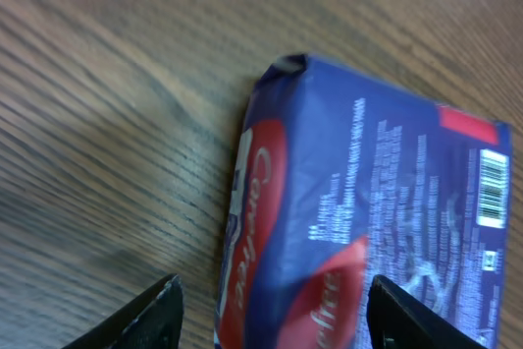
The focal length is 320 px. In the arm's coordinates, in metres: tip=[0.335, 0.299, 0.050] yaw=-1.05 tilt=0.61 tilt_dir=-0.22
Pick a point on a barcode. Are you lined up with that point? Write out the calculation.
Barcode: pixel (494, 161)
Going straight down, the gripper lands at: (269, 289)
Error right in the image ~ 0.100 m
Error up in the image ~ 0.042 m
Image right, in the arm's axes = (cos(yaw), sin(yaw)) = (cos(-1.05), sin(-1.05)) = (0.498, -0.867)
Image up, in the arm's axes = (-sin(yaw), cos(yaw)) = (0.867, 0.498)
Move = error right * image right + error up * image up = 0.100 * (0.498, -0.867) + 0.042 * (0.867, 0.498) = (0.086, -0.066) m
New position = tip + move = (0.335, 0.299) + (0.086, -0.066) = (0.421, 0.233) m
Length of the move = sqrt(0.086**2 + (-0.066)**2) = 0.108 m
Lined up (within 0.02 m)? 0.108 >= 0.02, so no
